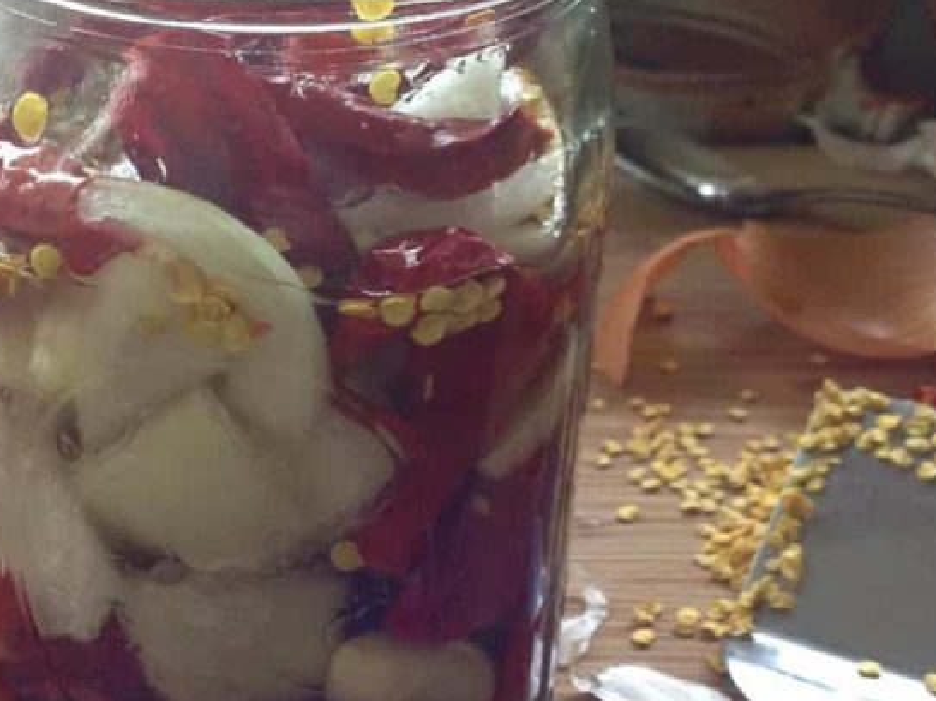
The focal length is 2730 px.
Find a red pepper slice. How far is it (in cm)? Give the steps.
Pixel: (434, 379)
Edges: (393, 573), (467, 230)
Size in the image = √((467 - 393)² + (573 - 230)²) = 351 px
True size ≈ 4.3 cm
Depth = focal length · true size / size in the image = 2730 · 4.3 / 351 = 33.4 cm
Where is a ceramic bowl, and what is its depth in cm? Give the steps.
Pixel: (732, 21)
Edges: (612, 17), (885, 21)
Size in the image = √((885 - 612)² + (21 - 17)²) = 273 px
True size ≈ 6.2 cm
Depth = focal length · true size / size in the image = 2730 · 6.2 / 273 = 62.0 cm
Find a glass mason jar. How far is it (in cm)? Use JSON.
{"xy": [261, 264], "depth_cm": 32.2}
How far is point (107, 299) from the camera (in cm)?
32.8
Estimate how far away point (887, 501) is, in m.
0.447
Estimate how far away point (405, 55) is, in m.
0.335
